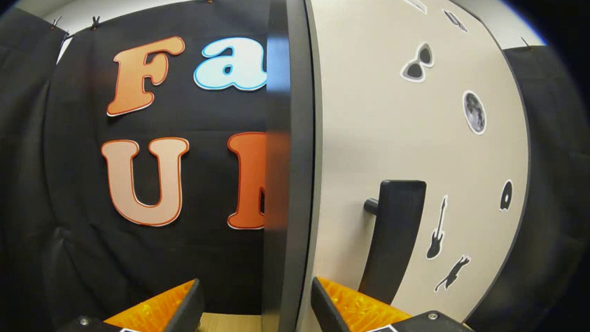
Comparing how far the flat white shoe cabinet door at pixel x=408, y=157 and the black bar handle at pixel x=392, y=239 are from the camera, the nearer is the black bar handle.
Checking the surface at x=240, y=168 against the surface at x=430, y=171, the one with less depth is the surface at x=430, y=171.
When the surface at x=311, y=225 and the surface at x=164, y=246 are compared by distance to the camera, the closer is the surface at x=311, y=225.
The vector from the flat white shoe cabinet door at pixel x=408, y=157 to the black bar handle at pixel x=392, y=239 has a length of 0.07m.
